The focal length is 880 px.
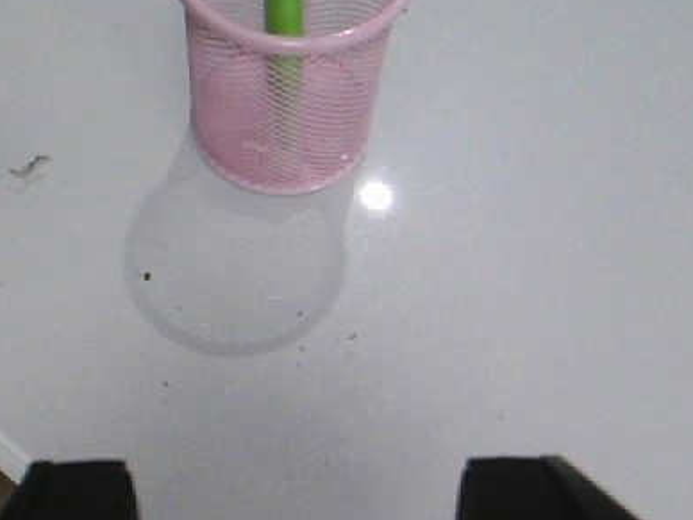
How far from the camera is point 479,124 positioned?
41.2 centimetres

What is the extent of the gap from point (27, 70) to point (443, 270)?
209mm

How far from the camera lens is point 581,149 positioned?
41.2 cm

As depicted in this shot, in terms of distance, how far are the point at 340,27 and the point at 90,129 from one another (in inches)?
4.73

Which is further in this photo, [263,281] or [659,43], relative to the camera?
[659,43]

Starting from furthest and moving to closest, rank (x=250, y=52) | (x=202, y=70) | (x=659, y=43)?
(x=659, y=43) > (x=202, y=70) > (x=250, y=52)

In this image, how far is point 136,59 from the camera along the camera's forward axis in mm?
408

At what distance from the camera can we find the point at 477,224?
38.6 cm

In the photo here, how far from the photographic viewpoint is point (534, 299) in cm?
37.2

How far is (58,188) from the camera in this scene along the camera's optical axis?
1.215 ft

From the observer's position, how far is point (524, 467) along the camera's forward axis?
0.354ft

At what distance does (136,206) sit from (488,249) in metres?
0.151

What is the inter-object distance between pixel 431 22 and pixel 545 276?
14.3cm

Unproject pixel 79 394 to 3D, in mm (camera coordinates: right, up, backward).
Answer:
(-102, -51, -329)

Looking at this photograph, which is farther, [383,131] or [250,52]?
[383,131]

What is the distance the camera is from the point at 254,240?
37.0cm

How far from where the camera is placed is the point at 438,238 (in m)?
0.381

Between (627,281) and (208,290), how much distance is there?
17.6 cm

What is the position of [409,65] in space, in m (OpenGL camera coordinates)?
(0.030, 0.092, -0.424)

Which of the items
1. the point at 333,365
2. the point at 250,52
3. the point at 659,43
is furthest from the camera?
the point at 659,43

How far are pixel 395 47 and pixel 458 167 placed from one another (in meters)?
0.071

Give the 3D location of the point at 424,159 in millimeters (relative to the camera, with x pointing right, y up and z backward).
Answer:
(34, 45, -399)

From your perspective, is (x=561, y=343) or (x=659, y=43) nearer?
(x=561, y=343)
